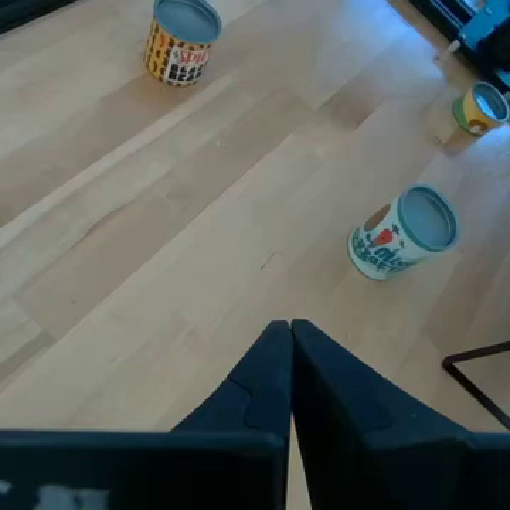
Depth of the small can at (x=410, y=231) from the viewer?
Approximately 39.9 cm.
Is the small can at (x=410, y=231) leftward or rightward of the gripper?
Right.
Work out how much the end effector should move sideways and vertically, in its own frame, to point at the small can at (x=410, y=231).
Right 13.5 cm, down 5.8 cm.
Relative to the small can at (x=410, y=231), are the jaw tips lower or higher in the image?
Lower.
